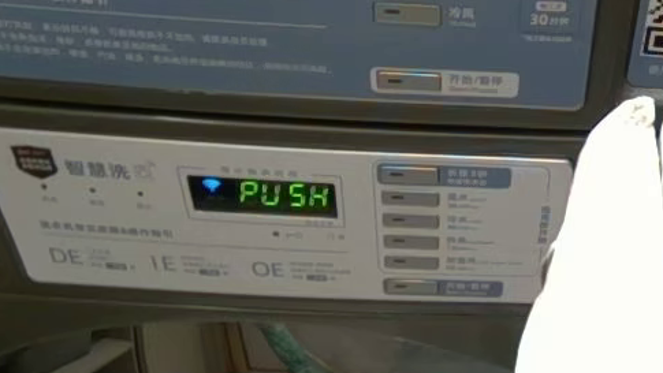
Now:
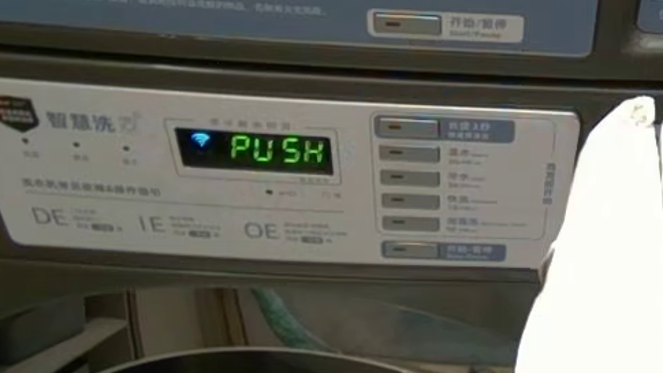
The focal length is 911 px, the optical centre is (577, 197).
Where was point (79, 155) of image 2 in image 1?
[95, 199]
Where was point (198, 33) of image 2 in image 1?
[210, 89]
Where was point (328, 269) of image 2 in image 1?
[332, 305]
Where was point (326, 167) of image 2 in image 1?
[330, 211]
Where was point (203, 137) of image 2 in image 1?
[213, 183]
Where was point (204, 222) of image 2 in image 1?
[213, 261]
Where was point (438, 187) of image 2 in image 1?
[437, 229]
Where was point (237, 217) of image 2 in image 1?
[245, 257]
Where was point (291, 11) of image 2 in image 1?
[298, 69]
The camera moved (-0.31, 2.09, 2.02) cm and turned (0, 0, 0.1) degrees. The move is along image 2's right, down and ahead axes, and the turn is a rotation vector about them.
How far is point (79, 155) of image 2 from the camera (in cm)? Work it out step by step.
Match in image 1: (95, 199)
Lens distortion: small
Without the rotation = (95, 199) rotated by (0, 0, -0.1) degrees = (95, 200)
Parallax in y = 200 - 155 = 45 px
Pixels from centre = 200 - 197 = 3 px
Depth = (focal length * move down - pixels from centre * move ahead) / parallax = (911 * 2.09 - 3 * 2.02) / 45 = (1903.99 - 6.06) / 45 = 1897.93 / 45 = 42.2 cm
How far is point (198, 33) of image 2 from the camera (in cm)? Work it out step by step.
Match in image 1: (210, 89)
Lens distortion: small
Without the rotation = (210, 89) rotated by (0, 0, -0.1) degrees = (210, 90)
Parallax in y = 90 - 33 = 57 px
Pixels from centre = 90 - 197 = -107 px
Depth = (focal length * move down - pixels from centre * move ahead) / parallax = (911 * 2.09 - (-107) * 2.02) / 57 = (1903.99 - (-216.14)) / 57 = 2120.13 / 57 = 37.2 cm
